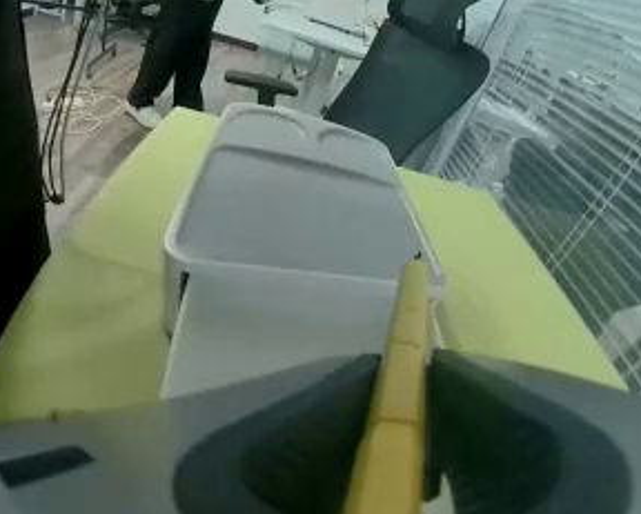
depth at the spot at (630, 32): 29.5 cm.
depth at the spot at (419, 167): 99.4 cm.
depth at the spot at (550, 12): 45.9 cm.
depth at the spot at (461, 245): 44.6 cm.
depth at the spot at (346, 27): 144.6 cm.
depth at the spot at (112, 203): 31.6 cm.
